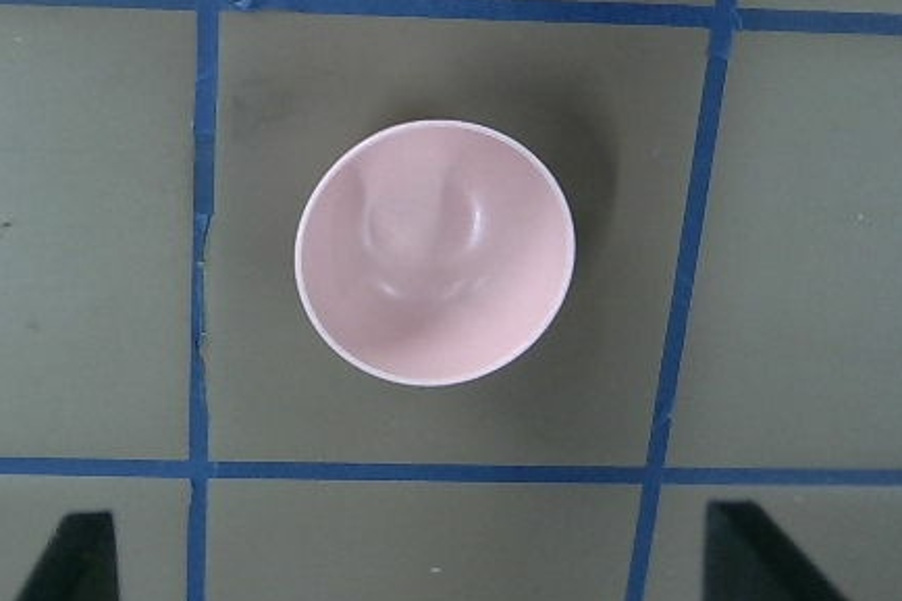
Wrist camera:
Q1. teleop here, will the bowl fit between the pads at 7 cm open? Yes or no?
A1. no

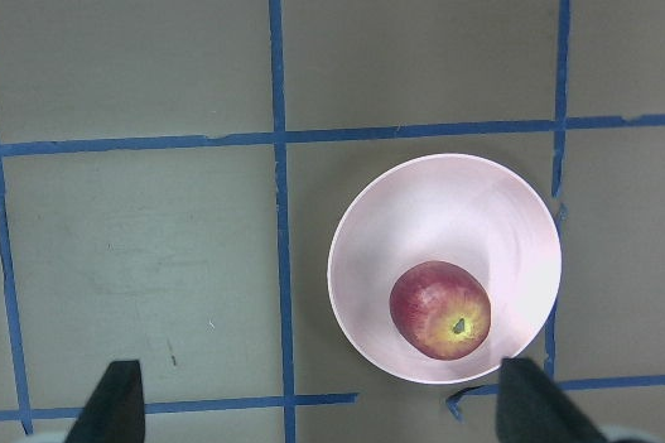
Q2. teleop here, will the apple fit between the pads at 20 cm open? Yes or no?
A2. yes

